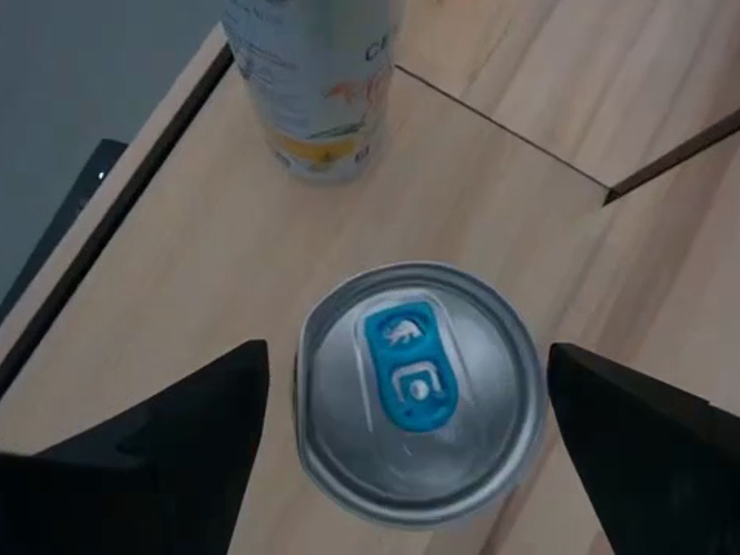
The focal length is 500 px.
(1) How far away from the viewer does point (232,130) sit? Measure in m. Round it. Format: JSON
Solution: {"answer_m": 0.24}
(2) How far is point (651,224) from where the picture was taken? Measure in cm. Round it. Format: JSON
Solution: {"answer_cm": 30}
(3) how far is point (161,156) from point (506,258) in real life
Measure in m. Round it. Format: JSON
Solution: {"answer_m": 0.18}
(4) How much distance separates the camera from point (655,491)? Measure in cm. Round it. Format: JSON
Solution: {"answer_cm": 7}
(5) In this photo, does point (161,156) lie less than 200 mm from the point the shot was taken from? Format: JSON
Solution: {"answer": false}
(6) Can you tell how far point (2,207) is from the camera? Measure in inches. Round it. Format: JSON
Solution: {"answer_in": 43}
